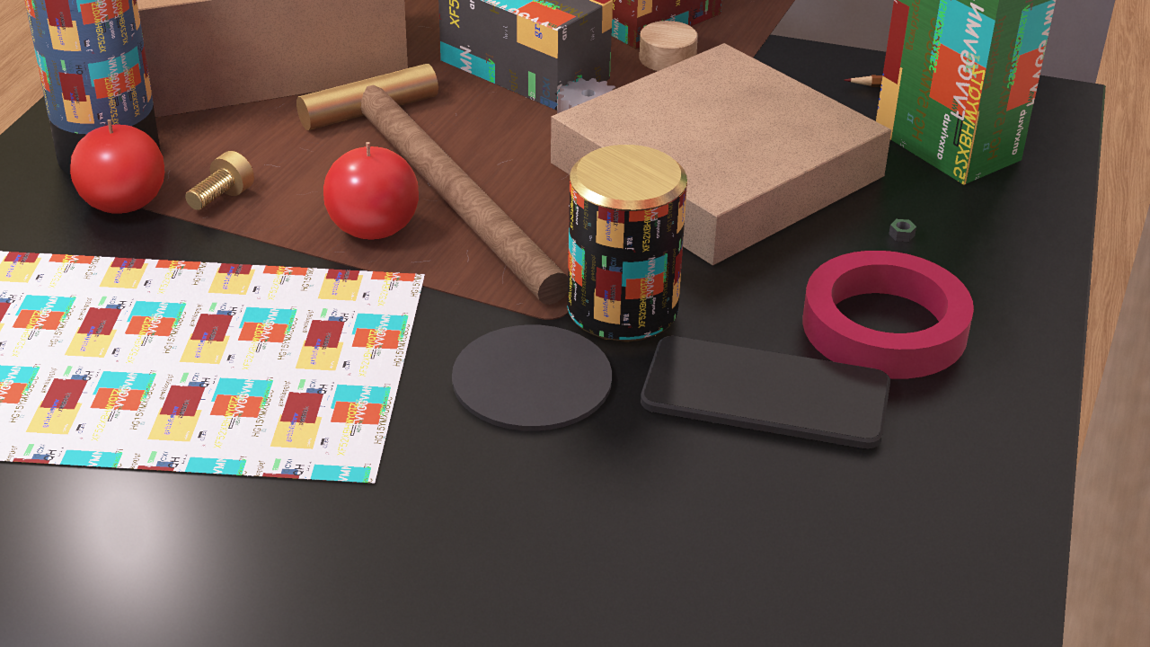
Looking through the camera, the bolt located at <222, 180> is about 1185 mm away.
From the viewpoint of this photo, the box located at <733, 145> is 1194 mm away.
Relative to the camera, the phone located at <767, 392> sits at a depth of 1027 mm.
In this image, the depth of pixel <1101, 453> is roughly 1431 mm.
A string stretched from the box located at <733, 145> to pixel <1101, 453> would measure 482 mm.
